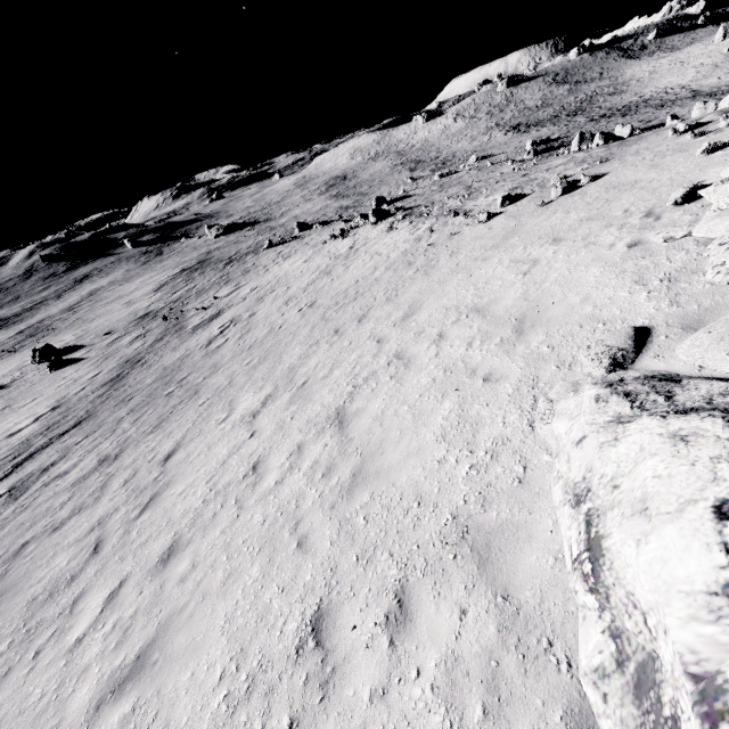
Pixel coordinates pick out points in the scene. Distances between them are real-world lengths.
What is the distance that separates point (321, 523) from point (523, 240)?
9535mm

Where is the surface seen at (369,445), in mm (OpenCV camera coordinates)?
(96, 1520, 6801)

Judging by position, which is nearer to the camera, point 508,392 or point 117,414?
point 508,392

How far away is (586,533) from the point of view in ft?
11.2

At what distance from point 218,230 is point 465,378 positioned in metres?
76.7

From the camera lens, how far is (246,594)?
5.47m

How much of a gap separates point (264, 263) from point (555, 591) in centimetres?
3495

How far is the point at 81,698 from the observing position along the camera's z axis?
17.6 feet

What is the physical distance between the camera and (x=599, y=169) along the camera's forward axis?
13.0 metres

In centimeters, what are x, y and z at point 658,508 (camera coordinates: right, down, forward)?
(222, 109, 275)

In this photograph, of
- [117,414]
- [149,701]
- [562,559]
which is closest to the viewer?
[562,559]

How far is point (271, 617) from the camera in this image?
16.3ft

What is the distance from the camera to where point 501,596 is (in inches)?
149

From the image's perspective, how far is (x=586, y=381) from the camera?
515cm

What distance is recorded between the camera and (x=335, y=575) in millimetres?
4996

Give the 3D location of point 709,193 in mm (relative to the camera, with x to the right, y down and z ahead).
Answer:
(6325, -3147, 6691)

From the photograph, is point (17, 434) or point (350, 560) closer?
point (350, 560)

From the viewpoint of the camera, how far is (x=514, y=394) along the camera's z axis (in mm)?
5887

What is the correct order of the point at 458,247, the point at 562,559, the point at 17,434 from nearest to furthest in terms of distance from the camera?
1. the point at 562,559
2. the point at 458,247
3. the point at 17,434

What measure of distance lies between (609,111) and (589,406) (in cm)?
7003

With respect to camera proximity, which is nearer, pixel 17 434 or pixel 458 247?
pixel 458 247

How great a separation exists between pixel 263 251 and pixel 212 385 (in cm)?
3310

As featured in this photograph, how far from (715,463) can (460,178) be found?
46.0m
